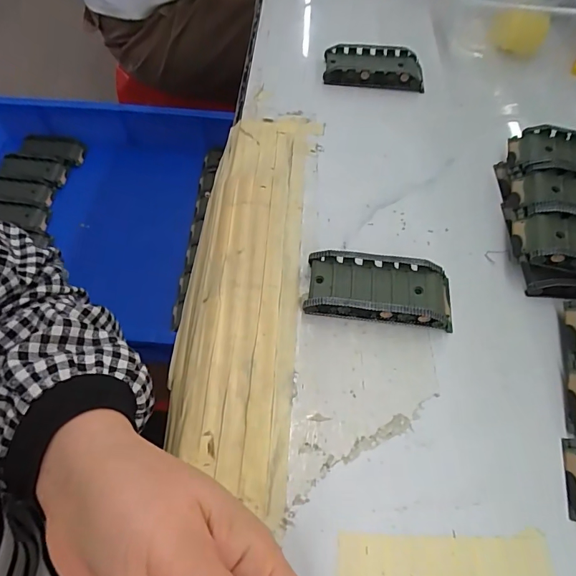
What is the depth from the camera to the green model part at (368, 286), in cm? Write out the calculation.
Opposite edges: (310, 279), (450, 297)
Real size parallel to the image plane ≈ 9.5 cm
Apparent size = √((450 - 310)² + (297 - 279)²) = 141 px
Focal length ≈ 420 px
Distance from the camera = focal length · real size / apparent size = 420 · 9.5 / 141 = 28.3 cm
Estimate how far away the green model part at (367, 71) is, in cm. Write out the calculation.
Opposite edges: (325, 62), (422, 70)
Real size parallel to the image plane ≈ 9.6 cm
Apparent size = √((422 - 325)² + (70 - 62)²) = 97 px
Distance from the camera = focal length · real size / apparent size = 420 · 9.6 / 97 = 41.6 cm
